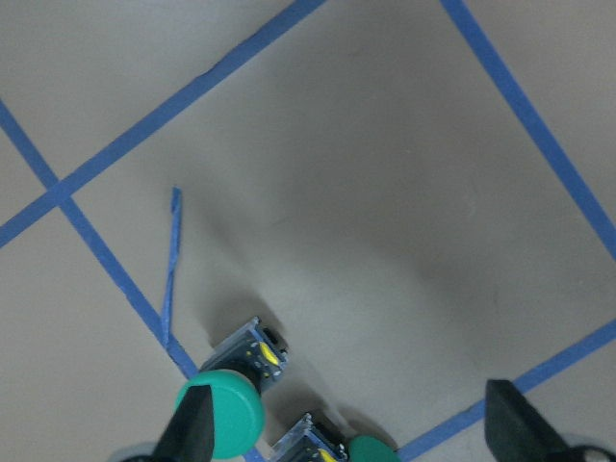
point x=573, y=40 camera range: 23 cm.
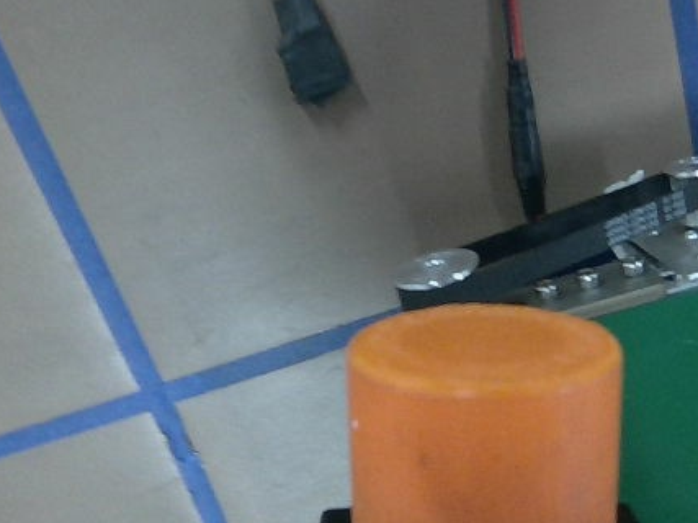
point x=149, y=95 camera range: 28 cm.
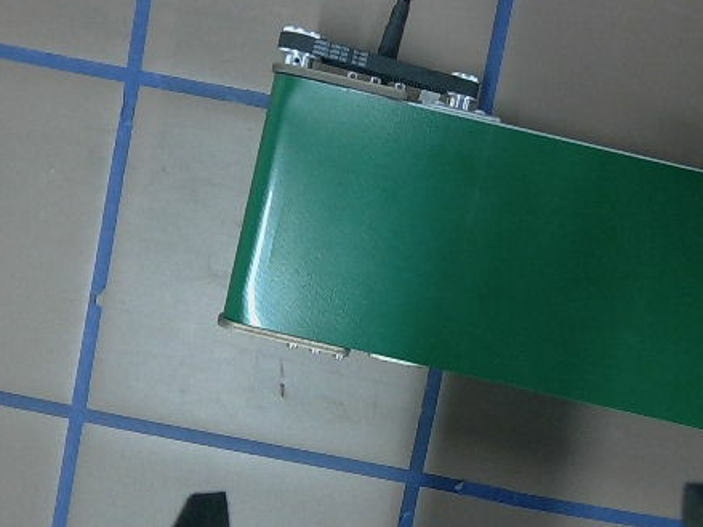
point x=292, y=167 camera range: 43 cm.
